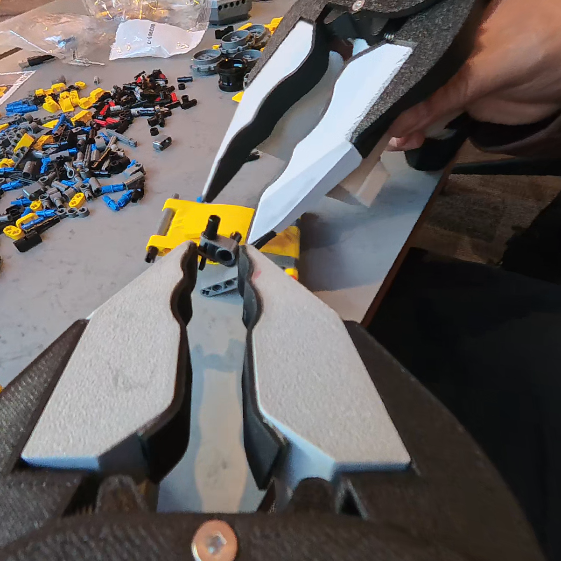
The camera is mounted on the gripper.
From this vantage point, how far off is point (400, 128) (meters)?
0.182 meters

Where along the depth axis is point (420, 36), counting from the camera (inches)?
6.1 inches

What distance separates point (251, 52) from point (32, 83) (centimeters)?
26.2 centimeters

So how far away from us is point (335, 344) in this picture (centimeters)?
9.1 centimeters

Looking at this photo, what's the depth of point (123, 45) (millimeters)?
429 millimeters

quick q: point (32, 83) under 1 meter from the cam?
yes

